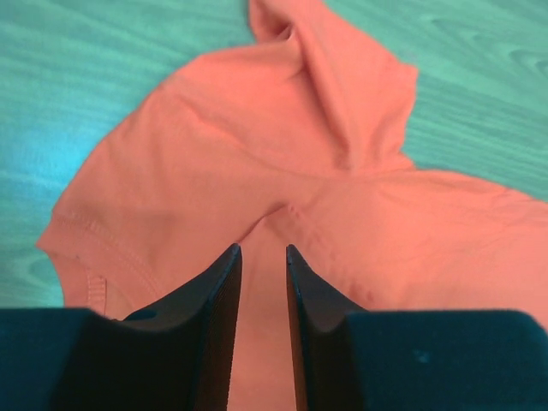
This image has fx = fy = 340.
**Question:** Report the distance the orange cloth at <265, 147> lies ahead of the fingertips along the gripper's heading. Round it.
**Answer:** I'd say 4 inches.

